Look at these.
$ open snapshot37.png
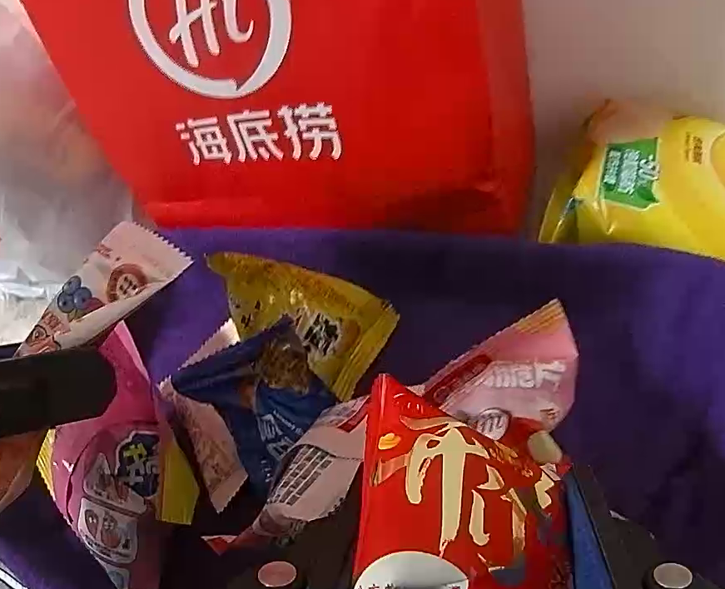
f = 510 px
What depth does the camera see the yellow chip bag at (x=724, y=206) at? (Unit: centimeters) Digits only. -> 19.0
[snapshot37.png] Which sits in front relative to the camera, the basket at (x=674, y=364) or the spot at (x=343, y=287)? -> basket at (x=674, y=364)
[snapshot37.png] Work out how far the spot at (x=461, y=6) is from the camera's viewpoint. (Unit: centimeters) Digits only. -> 14.7
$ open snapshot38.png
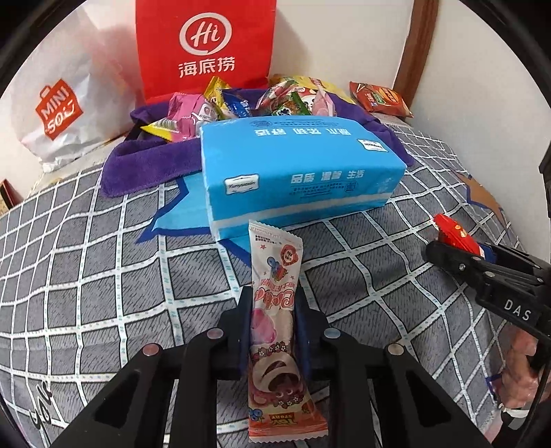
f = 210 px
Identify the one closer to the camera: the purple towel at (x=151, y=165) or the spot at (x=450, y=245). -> spot at (x=450, y=245)
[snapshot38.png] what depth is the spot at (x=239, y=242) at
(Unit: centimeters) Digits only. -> 14.9
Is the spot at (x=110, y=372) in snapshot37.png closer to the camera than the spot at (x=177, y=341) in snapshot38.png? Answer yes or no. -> no
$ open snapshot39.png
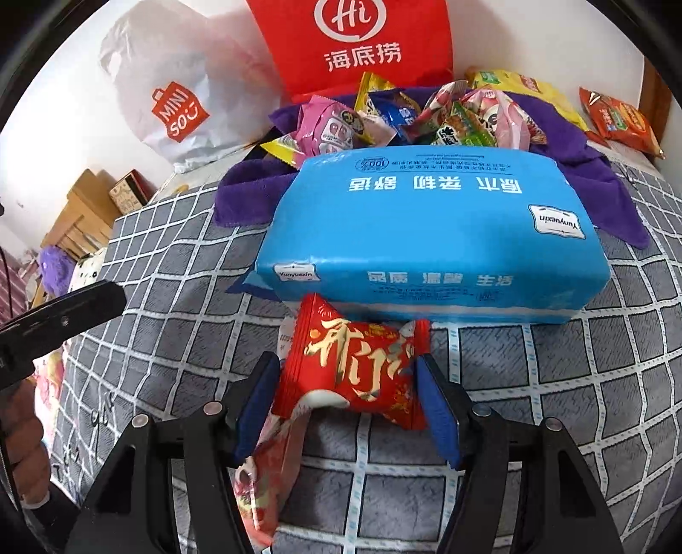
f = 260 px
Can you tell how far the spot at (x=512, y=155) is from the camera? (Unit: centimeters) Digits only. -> 10.4
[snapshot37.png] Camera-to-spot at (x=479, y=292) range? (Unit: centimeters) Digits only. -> 22.4
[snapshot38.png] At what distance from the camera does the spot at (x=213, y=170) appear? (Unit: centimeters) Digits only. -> 11.1
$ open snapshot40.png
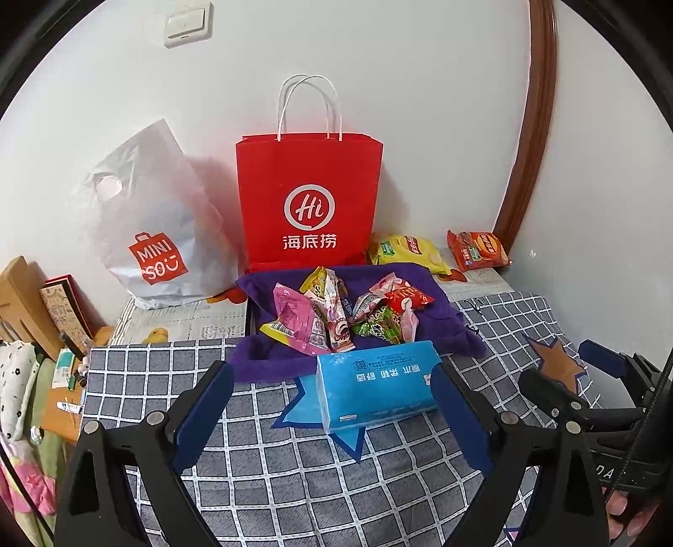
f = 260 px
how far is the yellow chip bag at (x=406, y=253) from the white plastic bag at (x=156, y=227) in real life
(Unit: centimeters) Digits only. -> 48.4
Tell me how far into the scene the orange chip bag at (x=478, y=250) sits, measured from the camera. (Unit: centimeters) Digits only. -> 59.1
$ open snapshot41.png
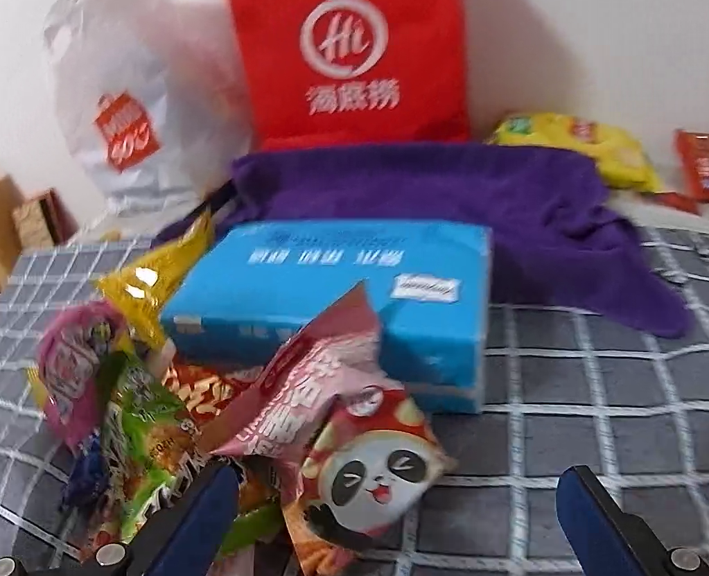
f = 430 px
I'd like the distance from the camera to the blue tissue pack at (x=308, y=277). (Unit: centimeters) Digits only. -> 19.4
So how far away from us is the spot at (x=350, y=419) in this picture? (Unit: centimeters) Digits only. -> 12.7
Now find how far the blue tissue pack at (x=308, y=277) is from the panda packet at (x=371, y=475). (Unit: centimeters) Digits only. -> 9.6
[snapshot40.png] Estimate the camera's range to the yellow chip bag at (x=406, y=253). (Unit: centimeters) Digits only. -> 54.1
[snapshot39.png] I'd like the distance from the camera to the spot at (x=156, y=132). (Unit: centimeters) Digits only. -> 28.8
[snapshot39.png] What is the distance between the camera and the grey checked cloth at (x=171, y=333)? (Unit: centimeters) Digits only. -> 17.0
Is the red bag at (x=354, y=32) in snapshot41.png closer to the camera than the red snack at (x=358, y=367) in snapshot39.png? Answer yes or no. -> no
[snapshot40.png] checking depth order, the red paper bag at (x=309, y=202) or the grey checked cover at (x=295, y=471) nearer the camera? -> grey checked cover
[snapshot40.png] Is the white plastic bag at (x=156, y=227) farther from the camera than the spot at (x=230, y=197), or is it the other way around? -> spot at (x=230, y=197)
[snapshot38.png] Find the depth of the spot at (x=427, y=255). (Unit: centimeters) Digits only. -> 13.9
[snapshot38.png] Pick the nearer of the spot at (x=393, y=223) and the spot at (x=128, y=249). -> spot at (x=128, y=249)
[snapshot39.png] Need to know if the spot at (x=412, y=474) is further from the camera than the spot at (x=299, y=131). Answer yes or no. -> no
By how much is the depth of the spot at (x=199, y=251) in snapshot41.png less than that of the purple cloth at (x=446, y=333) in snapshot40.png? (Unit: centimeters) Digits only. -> 13.9
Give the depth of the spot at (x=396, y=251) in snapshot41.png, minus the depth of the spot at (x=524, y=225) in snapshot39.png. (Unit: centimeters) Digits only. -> 11.5
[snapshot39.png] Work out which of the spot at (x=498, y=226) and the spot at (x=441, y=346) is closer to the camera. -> spot at (x=498, y=226)
